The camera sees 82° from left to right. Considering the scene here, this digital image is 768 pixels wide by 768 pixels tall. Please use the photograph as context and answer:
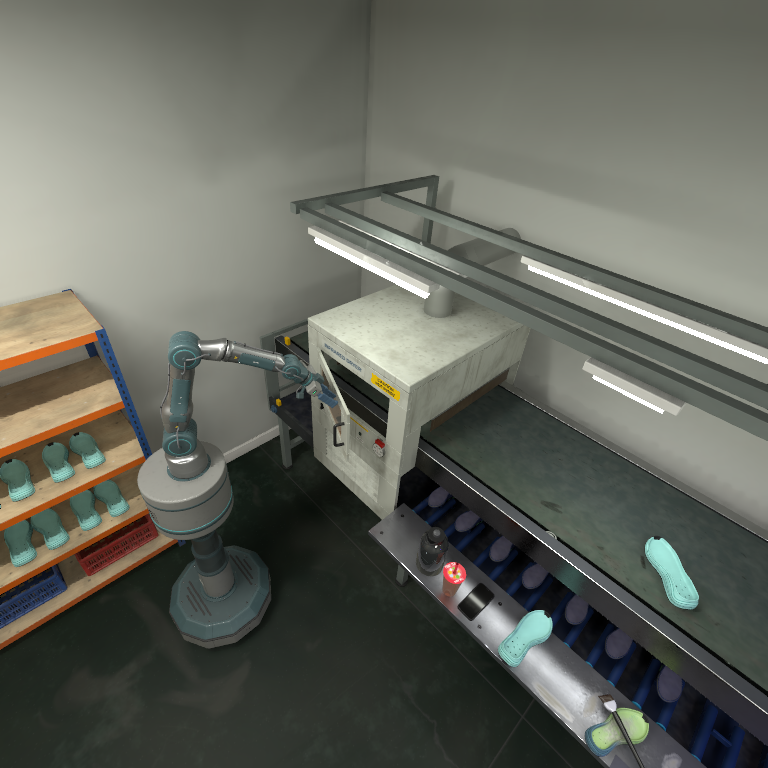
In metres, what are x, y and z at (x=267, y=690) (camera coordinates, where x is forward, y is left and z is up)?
(2.240, 0.588, -1.548)

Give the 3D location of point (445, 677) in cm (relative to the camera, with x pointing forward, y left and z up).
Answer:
(233.7, -32.4, -154.7)

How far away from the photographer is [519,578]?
1989 mm

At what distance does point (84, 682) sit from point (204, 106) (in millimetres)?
2884

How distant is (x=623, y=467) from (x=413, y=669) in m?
1.509

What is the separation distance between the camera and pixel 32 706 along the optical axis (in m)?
2.127

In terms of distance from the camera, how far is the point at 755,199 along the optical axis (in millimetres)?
1616

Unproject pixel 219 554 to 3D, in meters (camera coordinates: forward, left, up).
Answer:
(2.209, 0.819, -0.849)

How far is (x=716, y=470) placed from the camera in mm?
2092

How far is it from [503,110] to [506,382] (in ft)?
4.494

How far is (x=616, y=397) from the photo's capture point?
2.308 meters

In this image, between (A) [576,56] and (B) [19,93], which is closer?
(B) [19,93]

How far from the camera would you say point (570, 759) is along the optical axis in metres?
2.102

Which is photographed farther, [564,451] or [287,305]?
[287,305]

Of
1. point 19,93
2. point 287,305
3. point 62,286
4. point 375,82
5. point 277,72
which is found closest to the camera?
point 19,93

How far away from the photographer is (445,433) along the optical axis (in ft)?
7.106

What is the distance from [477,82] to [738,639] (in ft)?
8.349

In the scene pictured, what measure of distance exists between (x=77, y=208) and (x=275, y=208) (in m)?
1.013

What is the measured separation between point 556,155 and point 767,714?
2.192 m

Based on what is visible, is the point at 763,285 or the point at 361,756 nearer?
the point at 763,285

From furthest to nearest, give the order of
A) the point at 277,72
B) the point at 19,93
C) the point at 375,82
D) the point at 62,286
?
the point at 375,82
the point at 277,72
the point at 62,286
the point at 19,93

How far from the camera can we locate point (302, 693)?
223.9 cm

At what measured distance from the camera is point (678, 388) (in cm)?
104.6
